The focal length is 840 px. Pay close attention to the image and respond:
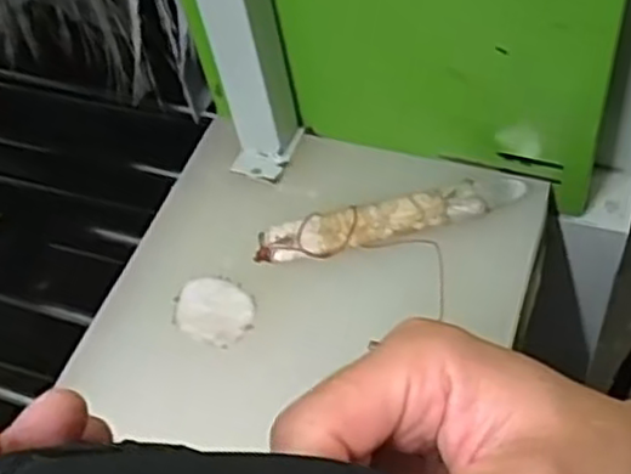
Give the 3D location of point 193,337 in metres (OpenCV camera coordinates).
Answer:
(-0.069, 0.057, 0.489)

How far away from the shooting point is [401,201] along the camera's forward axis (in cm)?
51.1

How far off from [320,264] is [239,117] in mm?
113

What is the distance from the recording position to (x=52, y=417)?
206 mm

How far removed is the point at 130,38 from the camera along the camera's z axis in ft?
1.917

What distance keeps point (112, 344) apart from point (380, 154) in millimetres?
205

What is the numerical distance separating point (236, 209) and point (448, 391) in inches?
12.89

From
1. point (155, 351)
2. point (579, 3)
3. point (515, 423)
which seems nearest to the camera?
point (515, 423)

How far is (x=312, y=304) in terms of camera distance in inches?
19.40

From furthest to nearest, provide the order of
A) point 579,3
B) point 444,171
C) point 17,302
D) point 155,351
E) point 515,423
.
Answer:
1. point 17,302
2. point 444,171
3. point 155,351
4. point 579,3
5. point 515,423

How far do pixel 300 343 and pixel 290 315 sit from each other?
1.7 centimetres

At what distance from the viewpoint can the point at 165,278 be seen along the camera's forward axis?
20.27 inches

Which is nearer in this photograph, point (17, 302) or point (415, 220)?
point (415, 220)

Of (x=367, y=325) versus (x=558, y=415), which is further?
(x=367, y=325)

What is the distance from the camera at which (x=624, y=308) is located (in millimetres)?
1272

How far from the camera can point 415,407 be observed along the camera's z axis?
233 mm

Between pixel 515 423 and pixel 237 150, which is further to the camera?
pixel 237 150

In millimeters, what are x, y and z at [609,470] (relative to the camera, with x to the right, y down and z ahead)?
(80, 64, 224)

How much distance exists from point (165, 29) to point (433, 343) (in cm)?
41.9

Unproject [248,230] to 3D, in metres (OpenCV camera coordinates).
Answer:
(-0.042, -0.004, 0.533)

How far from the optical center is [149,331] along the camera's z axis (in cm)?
49.2

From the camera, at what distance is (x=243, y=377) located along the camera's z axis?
1.571ft

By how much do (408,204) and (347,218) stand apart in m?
0.038
